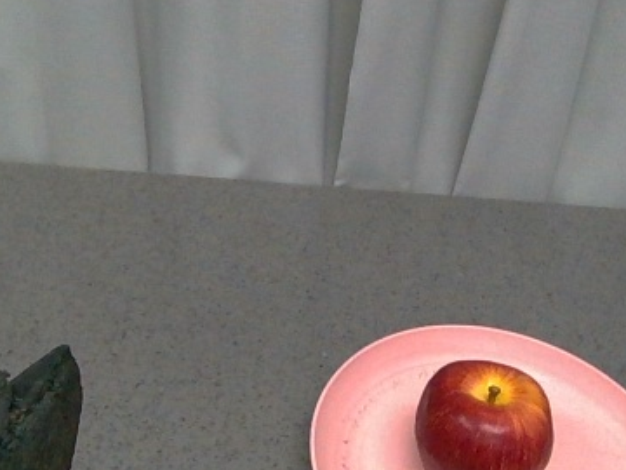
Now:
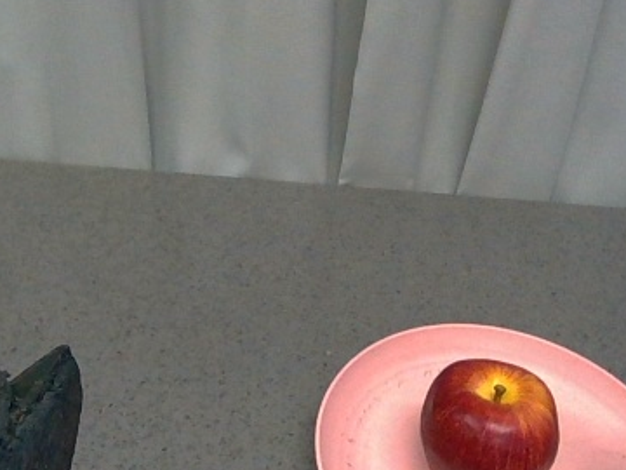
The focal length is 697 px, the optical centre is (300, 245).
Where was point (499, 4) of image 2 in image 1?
[494, 5]
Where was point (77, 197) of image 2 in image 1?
[73, 199]
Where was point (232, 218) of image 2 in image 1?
[228, 220]
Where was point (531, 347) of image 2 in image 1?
[526, 348]
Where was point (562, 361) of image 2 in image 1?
[557, 362]
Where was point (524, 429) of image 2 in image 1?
[518, 429]
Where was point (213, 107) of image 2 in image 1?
[208, 108]
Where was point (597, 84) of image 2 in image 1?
[592, 85]
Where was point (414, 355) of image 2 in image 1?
[409, 357]
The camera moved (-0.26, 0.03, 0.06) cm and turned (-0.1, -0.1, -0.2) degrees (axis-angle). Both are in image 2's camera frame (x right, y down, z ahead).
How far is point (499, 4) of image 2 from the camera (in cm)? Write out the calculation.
Match in image 1: (494, 5)
Lens distortion: small
Corrected for the turn = (494, 5) rotated by (0.1, 0.1, 0.2) degrees = (496, 4)
Parallax in x = 496 − 499 = -3 px, too small to triangulate
Depth by eye ≈ 64.6 cm
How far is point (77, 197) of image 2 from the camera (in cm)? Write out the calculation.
Match in image 1: (73, 199)
Lens distortion: small
Corrected for the turn = (73, 199) rotated by (0.1, 0.1, 0.2) degrees = (74, 197)
Parallax in x = 74 − 77 = -3 px, too small to triangulate
Depth by eye ≈ 70.2 cm
